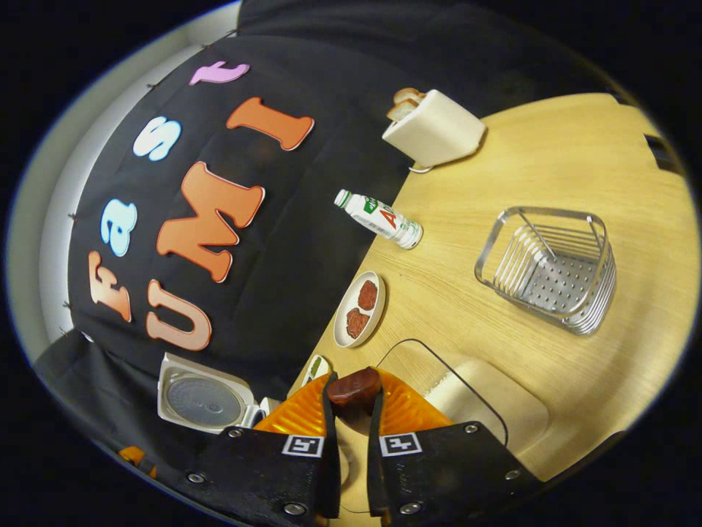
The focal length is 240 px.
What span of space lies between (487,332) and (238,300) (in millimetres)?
773

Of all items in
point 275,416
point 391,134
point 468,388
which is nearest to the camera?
point 275,416

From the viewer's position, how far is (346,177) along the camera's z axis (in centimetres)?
72.0

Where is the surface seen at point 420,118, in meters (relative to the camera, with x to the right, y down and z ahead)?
(0.126, -0.296, 0.331)

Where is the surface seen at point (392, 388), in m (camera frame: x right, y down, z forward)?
(0.023, 0.076, 0.108)

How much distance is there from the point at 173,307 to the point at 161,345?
286 millimetres

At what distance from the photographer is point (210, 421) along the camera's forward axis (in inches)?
14.46

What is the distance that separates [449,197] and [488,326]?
0.970 ft

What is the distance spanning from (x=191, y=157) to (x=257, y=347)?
846 millimetres

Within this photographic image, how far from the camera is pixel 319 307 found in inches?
32.73

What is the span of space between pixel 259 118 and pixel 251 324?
2.747ft

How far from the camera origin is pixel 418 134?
38.3cm

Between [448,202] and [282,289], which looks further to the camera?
[282,289]

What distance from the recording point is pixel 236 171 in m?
0.629

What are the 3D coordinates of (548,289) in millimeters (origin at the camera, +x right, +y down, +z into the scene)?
(183, 26, 156)

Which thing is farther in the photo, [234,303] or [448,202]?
[234,303]

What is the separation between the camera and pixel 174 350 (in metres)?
0.743

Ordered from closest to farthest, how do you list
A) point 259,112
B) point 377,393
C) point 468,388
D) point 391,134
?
point 377,393 → point 468,388 → point 391,134 → point 259,112

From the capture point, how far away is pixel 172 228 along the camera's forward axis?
2.029 ft

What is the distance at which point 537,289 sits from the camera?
0.559 ft

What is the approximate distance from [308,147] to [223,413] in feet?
2.959

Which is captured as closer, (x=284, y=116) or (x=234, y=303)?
(x=284, y=116)

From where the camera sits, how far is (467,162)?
38.6cm
